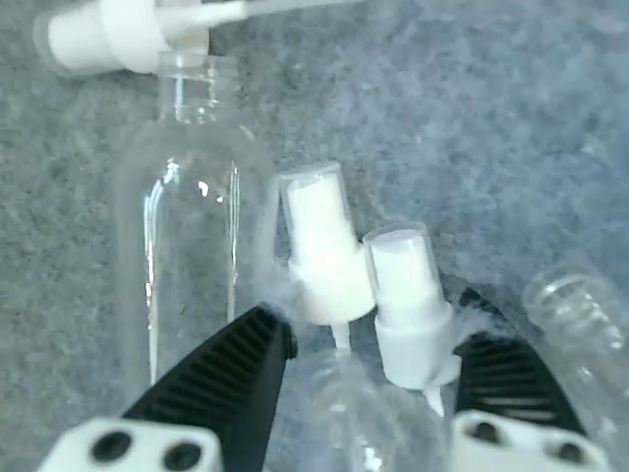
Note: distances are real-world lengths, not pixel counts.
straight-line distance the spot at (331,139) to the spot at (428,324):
6.2 centimeters
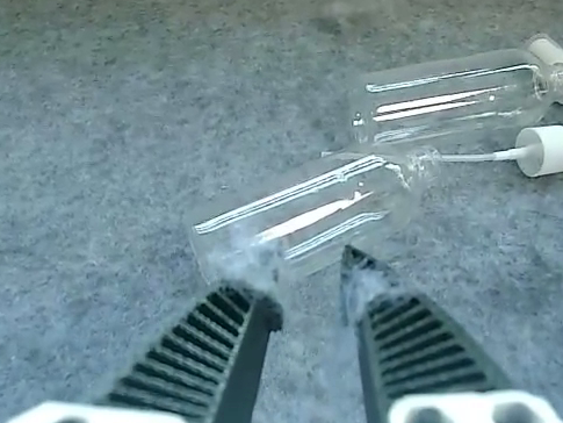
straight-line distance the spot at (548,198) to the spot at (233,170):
15.1 centimeters
